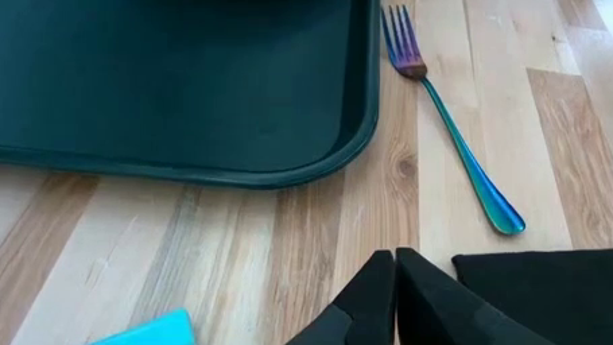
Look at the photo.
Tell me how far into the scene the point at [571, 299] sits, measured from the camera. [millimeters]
200
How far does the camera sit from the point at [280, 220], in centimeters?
23.2
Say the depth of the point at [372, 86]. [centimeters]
27.5
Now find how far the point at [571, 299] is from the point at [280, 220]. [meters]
0.153
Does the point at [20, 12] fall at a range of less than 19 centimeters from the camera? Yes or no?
No
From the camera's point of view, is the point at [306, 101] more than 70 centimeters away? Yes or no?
No
